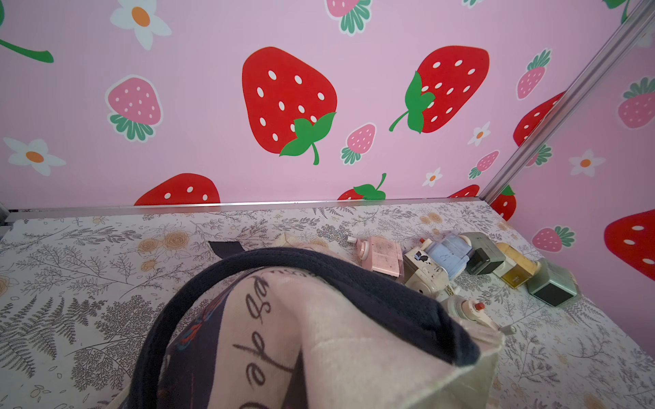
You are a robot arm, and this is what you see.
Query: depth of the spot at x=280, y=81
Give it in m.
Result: 0.369 metres
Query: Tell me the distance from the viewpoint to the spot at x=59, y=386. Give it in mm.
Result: 248 millimetres
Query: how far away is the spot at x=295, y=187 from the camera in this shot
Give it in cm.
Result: 51.4 centimetres
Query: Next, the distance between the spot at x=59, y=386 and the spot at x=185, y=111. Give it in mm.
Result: 353 millimetres
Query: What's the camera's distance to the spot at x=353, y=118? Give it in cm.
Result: 44.7 centimetres
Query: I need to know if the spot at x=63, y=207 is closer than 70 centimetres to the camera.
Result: yes
